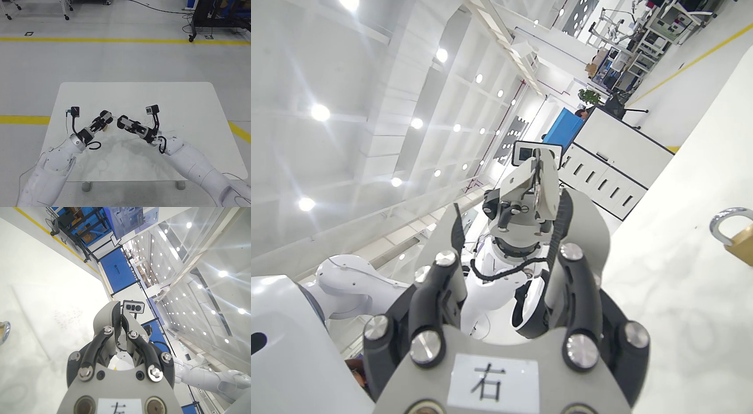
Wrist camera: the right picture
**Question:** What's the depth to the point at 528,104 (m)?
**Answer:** 5.903 metres

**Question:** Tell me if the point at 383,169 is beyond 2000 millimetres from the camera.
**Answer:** yes

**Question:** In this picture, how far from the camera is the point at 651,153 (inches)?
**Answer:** 75.6 inches

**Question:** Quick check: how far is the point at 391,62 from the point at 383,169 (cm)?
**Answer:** 175.0 centimetres

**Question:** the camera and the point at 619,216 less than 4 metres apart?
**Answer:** yes

